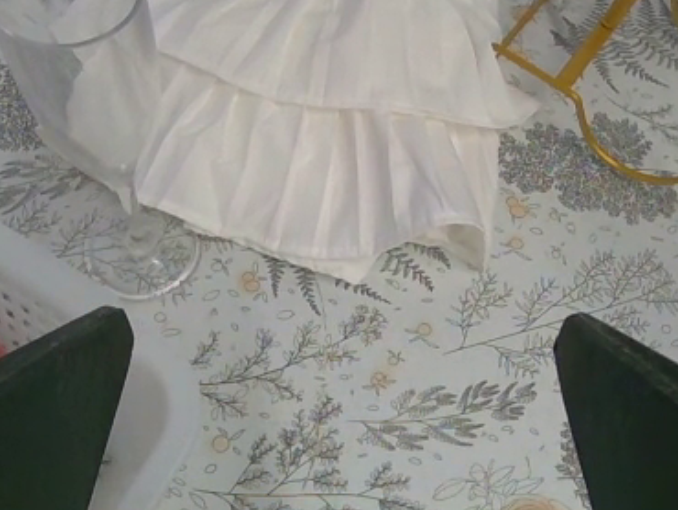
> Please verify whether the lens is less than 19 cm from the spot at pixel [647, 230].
No
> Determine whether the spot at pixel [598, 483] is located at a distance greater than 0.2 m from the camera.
No
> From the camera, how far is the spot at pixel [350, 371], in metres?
0.412 m
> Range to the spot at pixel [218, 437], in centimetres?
38.9 cm
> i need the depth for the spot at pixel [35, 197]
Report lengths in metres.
0.437 m
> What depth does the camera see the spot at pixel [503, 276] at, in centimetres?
44.8 cm
